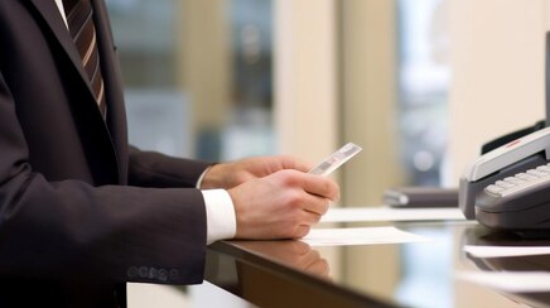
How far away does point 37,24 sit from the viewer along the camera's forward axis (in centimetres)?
146

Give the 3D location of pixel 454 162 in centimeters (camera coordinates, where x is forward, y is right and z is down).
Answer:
(342, 62, 3)

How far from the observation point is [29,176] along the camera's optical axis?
132 cm

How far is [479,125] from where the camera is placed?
3.31 m

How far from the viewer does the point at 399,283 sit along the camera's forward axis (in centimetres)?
89

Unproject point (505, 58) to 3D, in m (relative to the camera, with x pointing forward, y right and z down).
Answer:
(3.22, 0.74, -0.31)

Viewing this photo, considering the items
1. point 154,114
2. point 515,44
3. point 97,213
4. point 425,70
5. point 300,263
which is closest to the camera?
point 300,263

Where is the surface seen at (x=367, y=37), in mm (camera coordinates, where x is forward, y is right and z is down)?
(4921, 457, -575)

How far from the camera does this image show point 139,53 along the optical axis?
524 centimetres

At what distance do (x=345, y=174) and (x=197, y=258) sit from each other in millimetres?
3810

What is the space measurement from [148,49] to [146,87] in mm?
200

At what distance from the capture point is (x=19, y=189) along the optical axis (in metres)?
1.29

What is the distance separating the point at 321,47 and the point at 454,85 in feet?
5.13

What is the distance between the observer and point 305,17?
4899 mm

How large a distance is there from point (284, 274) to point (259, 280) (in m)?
0.12

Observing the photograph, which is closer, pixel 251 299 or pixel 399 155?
pixel 251 299

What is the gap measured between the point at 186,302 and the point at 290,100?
1.67 metres

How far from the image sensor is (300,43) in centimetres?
490

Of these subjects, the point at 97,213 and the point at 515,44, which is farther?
the point at 515,44

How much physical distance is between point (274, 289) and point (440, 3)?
3422 millimetres

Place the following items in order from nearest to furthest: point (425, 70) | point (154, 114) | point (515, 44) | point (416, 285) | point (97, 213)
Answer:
point (416, 285) < point (97, 213) < point (515, 44) < point (425, 70) < point (154, 114)

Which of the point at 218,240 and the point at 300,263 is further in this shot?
the point at 218,240

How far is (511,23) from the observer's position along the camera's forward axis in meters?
3.20
